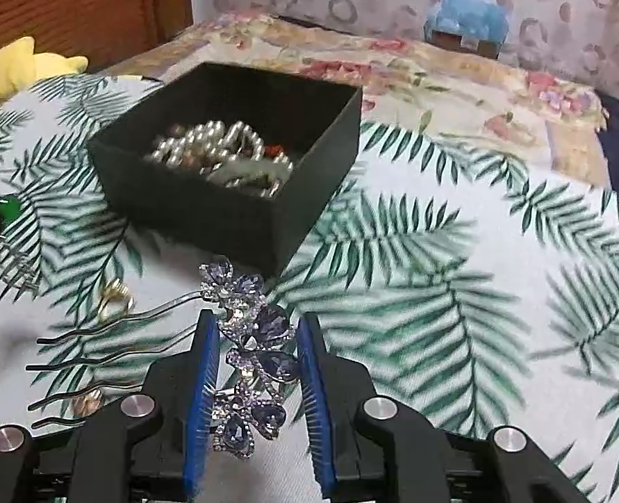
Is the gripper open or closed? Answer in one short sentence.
The gripper is partly open, with a gap between its jaws.

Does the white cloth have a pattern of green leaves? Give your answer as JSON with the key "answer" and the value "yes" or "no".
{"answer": "yes"}

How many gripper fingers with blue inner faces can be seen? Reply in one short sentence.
There are two gripper fingers with blue inner faces.

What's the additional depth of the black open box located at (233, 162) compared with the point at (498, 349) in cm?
7.4

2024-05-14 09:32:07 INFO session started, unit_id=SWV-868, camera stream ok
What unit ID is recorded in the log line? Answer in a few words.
Unit ID SWV-868

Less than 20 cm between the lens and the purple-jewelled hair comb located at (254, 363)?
Yes

